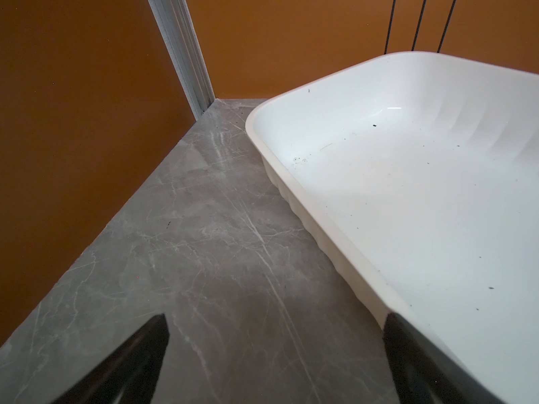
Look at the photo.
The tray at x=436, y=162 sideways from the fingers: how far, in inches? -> 6.8 in to the right
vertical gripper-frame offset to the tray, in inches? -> 0.4 in up
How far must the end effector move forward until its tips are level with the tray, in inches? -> 6.9 in
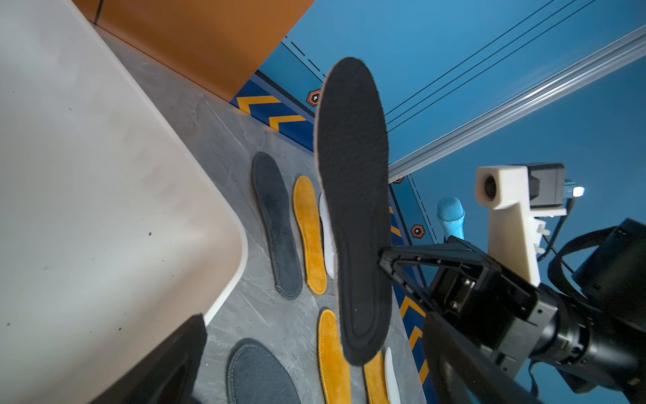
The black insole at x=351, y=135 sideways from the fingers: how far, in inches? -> 1.1 in to the right
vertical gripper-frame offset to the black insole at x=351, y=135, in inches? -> 2.0 in up
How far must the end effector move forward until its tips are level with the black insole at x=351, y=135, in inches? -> 4.5 in
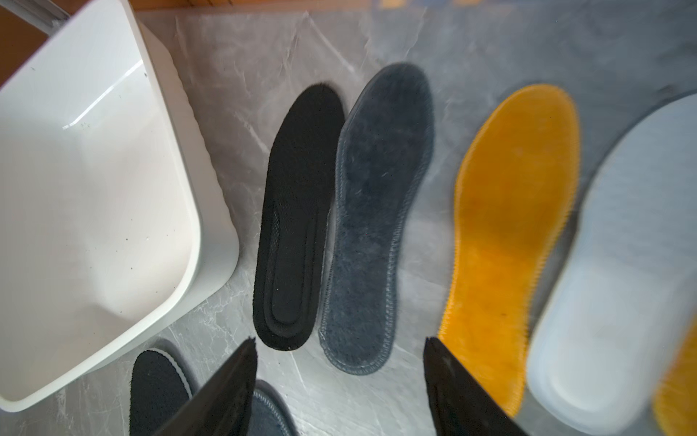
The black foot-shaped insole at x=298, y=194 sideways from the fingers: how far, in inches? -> 1.7 in to the left
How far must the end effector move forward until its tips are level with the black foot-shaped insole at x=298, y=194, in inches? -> 6.3 in
